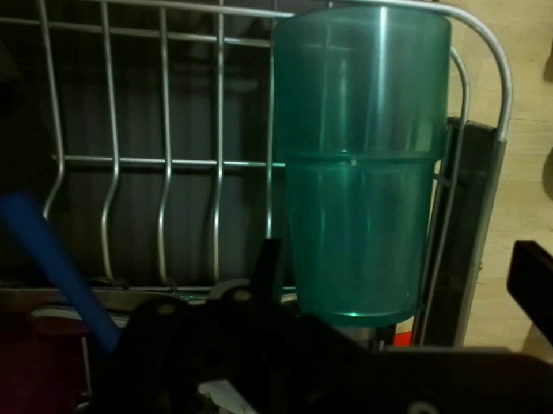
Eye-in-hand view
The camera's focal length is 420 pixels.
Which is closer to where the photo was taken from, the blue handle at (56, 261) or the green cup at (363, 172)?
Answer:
the green cup
